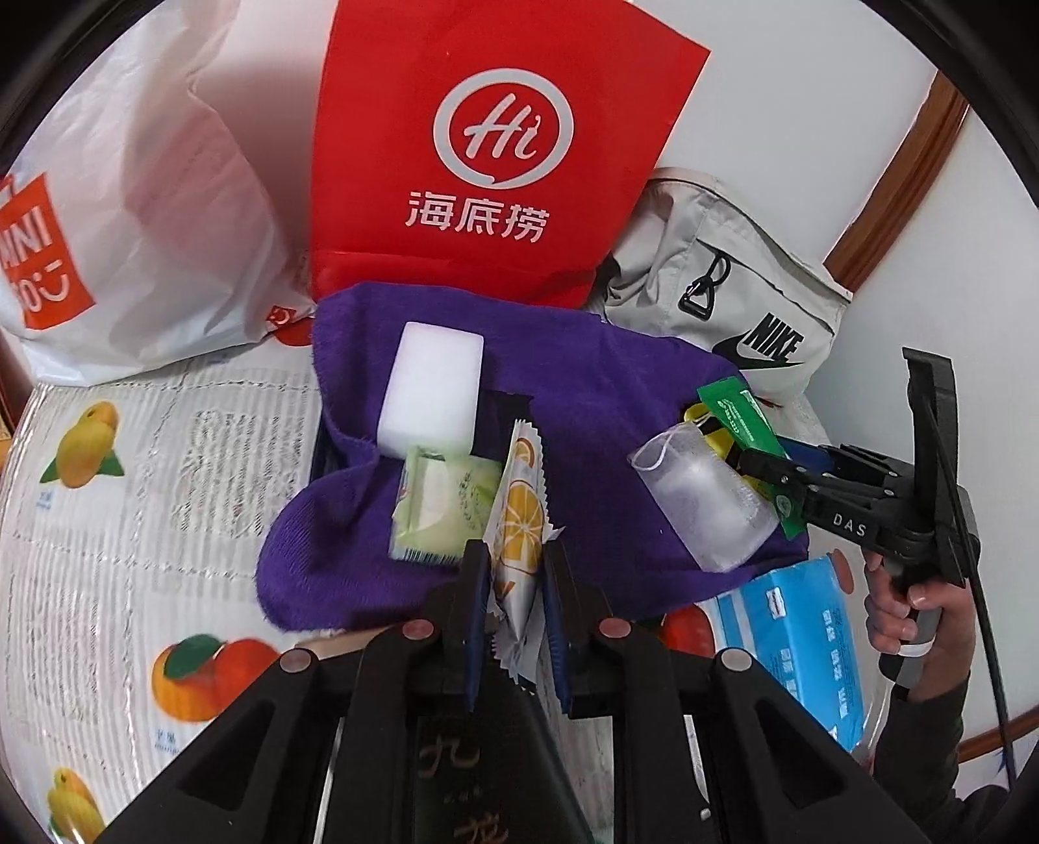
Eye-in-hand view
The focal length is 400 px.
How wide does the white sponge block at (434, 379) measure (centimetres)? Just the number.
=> 4.9
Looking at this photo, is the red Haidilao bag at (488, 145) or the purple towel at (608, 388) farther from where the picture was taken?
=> purple towel
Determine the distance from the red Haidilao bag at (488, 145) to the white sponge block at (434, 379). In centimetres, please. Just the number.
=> 15.0
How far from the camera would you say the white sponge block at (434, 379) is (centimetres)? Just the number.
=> 21.4
